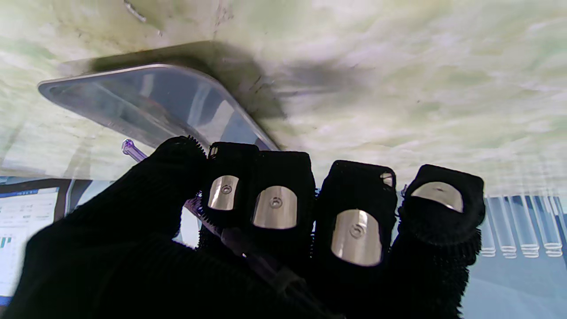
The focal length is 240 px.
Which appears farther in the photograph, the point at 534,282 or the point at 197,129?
the point at 534,282

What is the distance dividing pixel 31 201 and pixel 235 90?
35.51 inches

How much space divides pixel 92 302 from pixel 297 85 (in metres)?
0.14

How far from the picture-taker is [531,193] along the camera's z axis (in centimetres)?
42.9

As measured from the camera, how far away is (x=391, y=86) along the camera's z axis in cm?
14.8

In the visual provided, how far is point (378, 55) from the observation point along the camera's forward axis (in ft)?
0.41

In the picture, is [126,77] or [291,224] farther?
[126,77]

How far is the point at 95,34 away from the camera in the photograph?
123mm

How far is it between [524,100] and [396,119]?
7.6 cm

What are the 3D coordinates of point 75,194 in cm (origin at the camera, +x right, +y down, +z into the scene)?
(-57.4, 9.7, 66.9)

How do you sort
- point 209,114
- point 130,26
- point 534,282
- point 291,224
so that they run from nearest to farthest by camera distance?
point 291,224 → point 130,26 → point 209,114 → point 534,282

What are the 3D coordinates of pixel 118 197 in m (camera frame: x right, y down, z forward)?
(-0.048, 0.011, 0.071)

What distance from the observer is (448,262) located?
0.248ft

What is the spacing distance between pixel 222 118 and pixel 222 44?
0.188ft

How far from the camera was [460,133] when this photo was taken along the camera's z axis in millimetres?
206

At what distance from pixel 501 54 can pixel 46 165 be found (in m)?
0.67

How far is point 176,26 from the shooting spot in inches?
4.51

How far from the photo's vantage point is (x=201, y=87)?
135mm

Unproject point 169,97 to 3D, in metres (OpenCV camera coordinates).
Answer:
(-0.068, -0.038, 0.149)

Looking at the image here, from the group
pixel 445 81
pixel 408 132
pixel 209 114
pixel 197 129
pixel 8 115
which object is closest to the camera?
pixel 445 81

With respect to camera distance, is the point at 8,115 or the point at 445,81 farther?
the point at 8,115

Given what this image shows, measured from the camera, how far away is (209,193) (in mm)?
91

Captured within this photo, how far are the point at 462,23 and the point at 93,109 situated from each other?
0.21m
